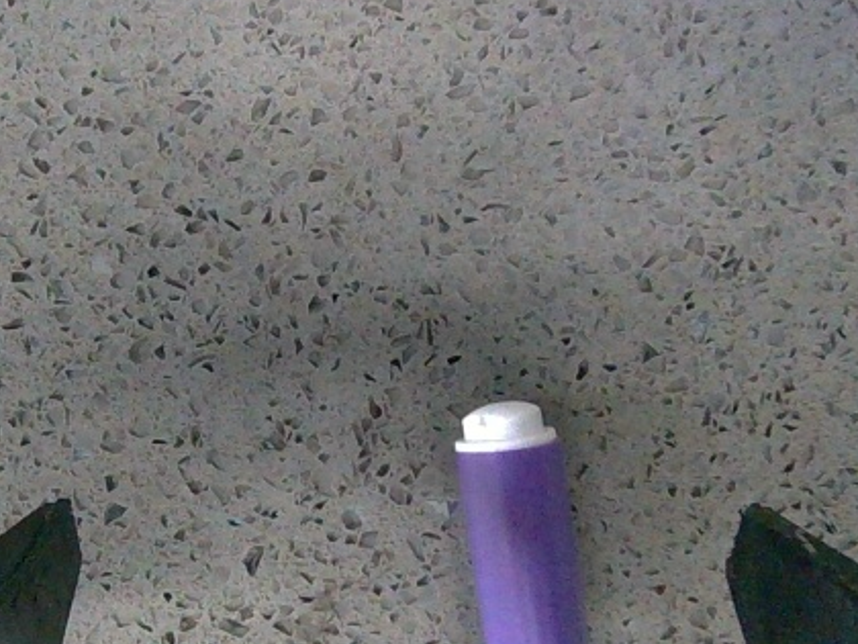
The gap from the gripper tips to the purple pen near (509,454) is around 2.4 centimetres.
